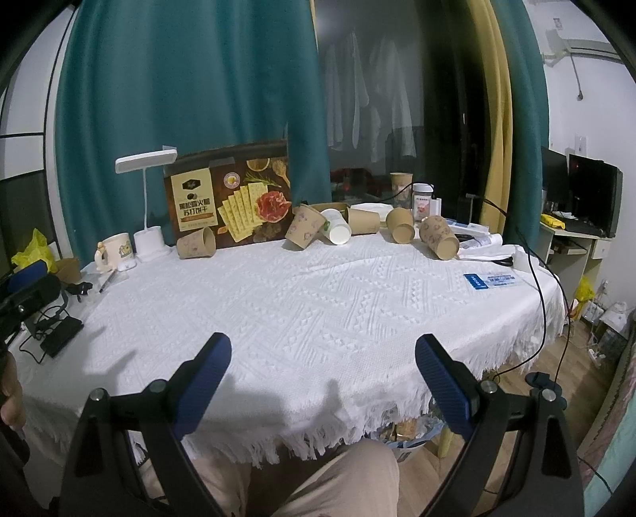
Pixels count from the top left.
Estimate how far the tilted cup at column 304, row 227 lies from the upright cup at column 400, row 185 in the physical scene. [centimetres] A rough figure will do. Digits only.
38
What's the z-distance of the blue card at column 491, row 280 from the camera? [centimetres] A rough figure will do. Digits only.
37
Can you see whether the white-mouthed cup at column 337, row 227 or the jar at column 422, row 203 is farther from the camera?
jar
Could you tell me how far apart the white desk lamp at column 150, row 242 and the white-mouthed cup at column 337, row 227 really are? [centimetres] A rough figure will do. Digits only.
53
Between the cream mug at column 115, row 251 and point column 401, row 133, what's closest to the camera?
cream mug at column 115, row 251
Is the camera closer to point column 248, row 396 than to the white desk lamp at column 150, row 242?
Yep.
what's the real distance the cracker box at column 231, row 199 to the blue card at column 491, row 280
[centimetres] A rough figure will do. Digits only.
61
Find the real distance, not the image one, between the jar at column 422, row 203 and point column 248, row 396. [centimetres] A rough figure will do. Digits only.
68
